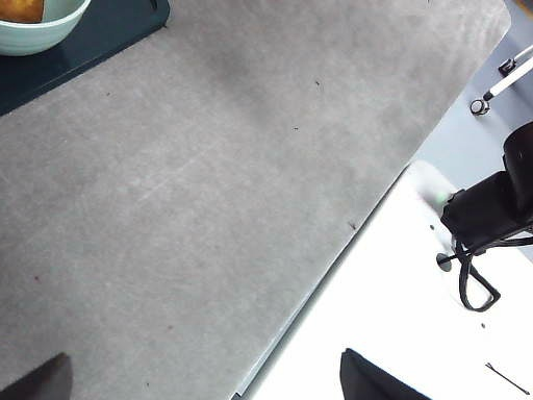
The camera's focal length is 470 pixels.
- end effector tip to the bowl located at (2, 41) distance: 27.8 centimetres
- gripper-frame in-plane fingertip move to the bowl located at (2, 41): left: 13.3 centimetres / up: 9.0 centimetres
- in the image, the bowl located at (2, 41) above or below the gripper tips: above
